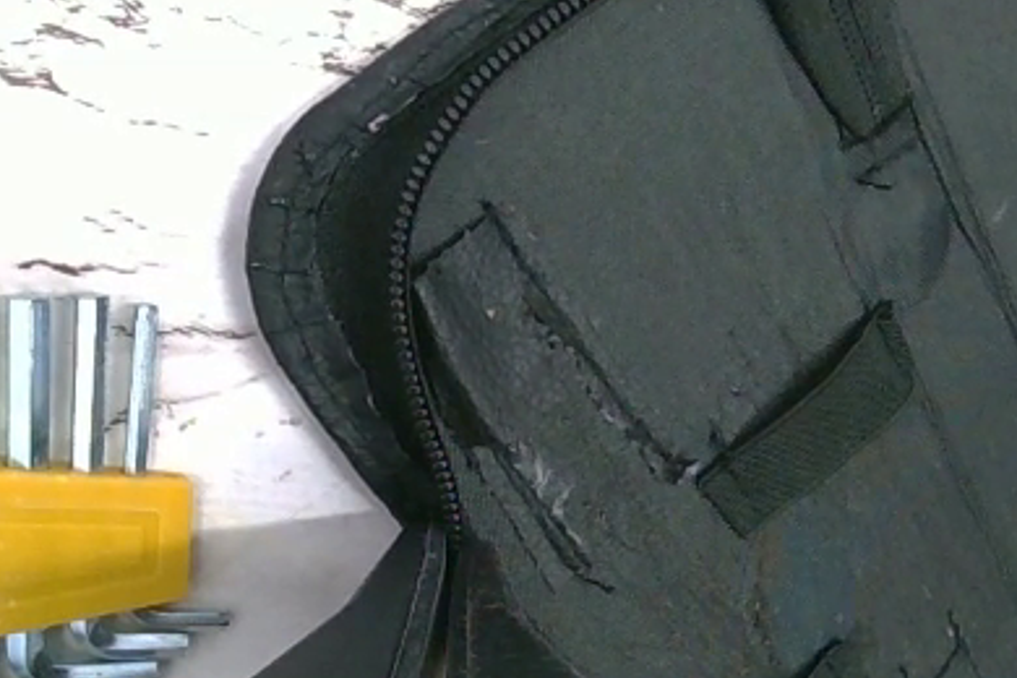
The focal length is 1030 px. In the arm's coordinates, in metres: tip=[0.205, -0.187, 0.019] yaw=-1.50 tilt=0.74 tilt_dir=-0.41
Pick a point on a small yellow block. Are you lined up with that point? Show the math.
Small yellow block: at (19, 548)
Going straight down, the gripper lands at: (431, 555)
Offset right in the picture: about -0.055 m
Offset up in the picture: about 0.010 m
Picture right, in the arm's axes = (cos(yaw), sin(yaw)) = (cos(-1.50), sin(-1.50)) = (0.071, -0.997)
Picture up, in the arm's axes = (-sin(yaw), cos(yaw)) = (0.997, 0.071)
Move = offset right * picture right + offset up * picture up = -0.055 * (0.071, -0.997) + 0.010 * (0.997, 0.071) = (0.006, 0.056) m
New position = tip + move = (0.205, -0.187) + (0.006, 0.056) = (0.211, -0.131) m
Length of the move = sqrt(0.006^2 + 0.056^2) = 0.056 m
Lined up (within 0.02 m)? 0.056 >= 0.02, so no
